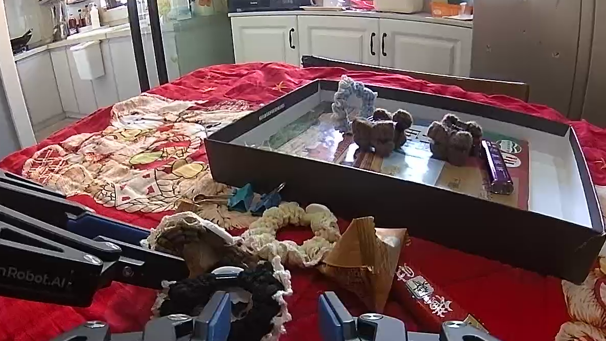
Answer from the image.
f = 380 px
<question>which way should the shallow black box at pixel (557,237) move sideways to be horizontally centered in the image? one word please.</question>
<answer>left</answer>
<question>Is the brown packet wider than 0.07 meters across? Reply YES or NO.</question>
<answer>NO</answer>
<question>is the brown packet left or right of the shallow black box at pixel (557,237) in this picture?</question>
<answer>left</answer>
